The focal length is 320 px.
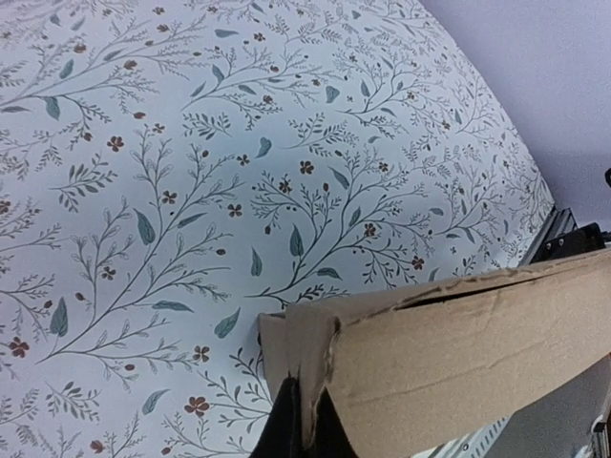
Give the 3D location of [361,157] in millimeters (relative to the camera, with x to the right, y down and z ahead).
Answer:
(70, -79, 377)

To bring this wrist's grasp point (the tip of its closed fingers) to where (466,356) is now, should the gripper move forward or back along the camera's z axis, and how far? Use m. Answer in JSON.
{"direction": "forward", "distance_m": 0.017}

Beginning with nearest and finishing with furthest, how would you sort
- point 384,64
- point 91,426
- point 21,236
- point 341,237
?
1. point 91,426
2. point 21,236
3. point 341,237
4. point 384,64

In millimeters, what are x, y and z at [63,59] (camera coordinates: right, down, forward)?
(-273, -188, 270)

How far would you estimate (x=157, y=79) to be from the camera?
1.010 ft

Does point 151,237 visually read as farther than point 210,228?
No

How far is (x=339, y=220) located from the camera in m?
0.339

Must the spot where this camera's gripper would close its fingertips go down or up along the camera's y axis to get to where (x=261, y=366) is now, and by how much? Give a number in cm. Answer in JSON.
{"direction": "down", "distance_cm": 7.2}

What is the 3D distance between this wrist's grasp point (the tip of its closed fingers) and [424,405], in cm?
4.8

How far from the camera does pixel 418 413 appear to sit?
10.1cm

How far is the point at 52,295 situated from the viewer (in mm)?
214

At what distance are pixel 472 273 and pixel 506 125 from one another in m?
0.387

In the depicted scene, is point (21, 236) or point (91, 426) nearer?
point (91, 426)

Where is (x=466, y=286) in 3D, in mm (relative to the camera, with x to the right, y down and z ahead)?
(64, 25, 115)

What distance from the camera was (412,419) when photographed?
0.100 metres

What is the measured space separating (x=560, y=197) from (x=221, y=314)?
76.1cm

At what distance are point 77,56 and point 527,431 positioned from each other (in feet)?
2.658

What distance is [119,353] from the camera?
223mm

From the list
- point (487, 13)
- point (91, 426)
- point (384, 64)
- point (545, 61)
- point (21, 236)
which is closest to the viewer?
point (91, 426)

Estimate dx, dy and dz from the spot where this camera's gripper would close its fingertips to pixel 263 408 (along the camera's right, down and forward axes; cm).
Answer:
(-3.5, 10.9, 15.9)

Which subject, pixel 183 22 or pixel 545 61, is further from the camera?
pixel 545 61

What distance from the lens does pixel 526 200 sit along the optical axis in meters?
0.517

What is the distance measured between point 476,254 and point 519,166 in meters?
0.280

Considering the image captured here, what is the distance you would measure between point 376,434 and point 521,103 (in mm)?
770

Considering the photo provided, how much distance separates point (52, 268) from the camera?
8.65 inches

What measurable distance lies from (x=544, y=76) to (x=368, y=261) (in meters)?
0.608

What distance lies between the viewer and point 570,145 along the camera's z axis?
21.02 inches
